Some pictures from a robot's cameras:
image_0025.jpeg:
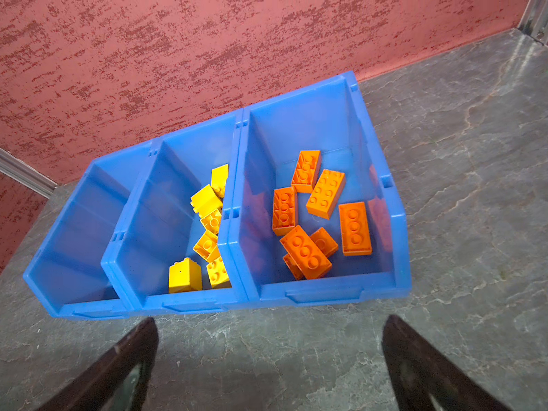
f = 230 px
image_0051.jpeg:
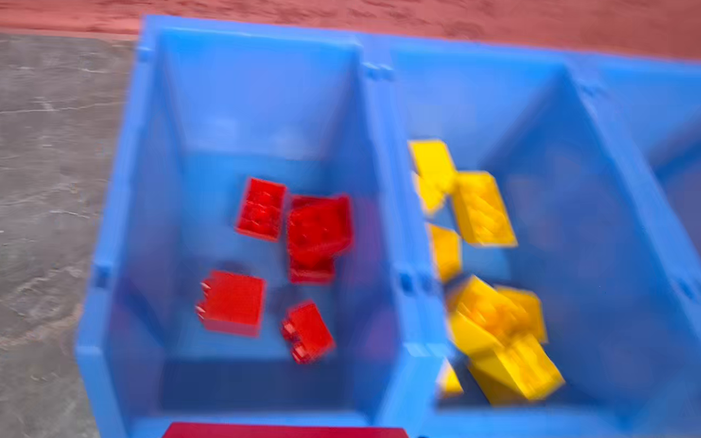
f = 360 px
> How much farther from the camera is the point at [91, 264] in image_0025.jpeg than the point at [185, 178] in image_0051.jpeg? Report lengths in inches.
3 inches
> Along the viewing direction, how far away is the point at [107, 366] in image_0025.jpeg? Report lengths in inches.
About 3 inches
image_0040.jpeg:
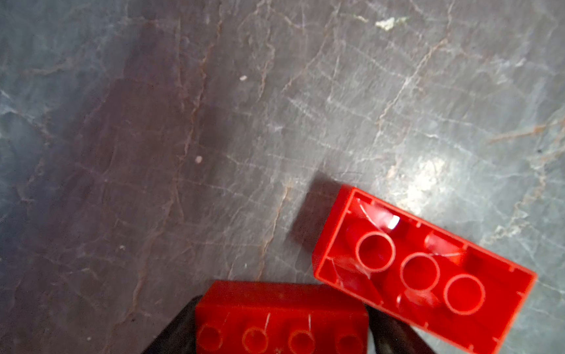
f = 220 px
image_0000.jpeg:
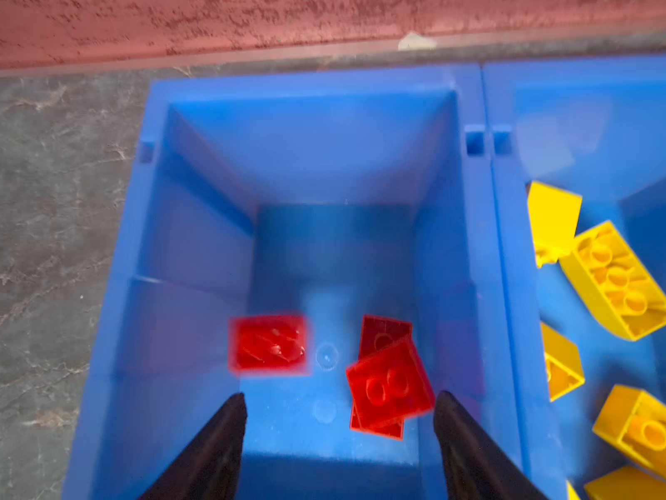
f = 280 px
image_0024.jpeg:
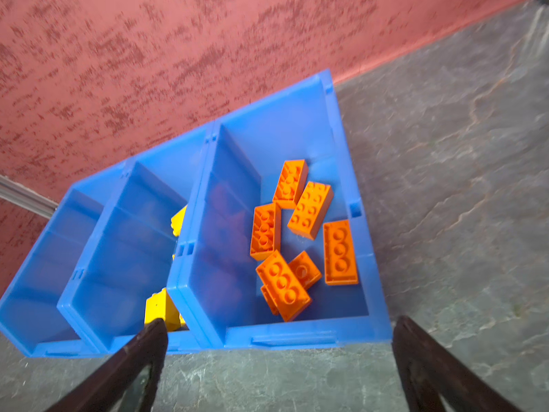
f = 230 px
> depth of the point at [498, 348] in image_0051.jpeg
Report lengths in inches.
About 10 inches
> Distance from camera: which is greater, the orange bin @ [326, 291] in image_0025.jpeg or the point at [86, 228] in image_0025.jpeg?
The point at [86, 228] in image_0025.jpeg
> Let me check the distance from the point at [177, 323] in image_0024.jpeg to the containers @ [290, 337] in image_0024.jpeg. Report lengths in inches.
About 7 inches
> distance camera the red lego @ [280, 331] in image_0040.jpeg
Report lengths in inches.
About 3 inches
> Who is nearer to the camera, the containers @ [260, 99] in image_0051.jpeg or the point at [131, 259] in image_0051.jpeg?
The point at [131, 259] in image_0051.jpeg
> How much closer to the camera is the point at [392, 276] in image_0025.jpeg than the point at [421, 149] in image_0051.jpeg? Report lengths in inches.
5 inches
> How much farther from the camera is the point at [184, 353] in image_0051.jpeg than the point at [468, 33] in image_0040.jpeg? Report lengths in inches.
6 inches
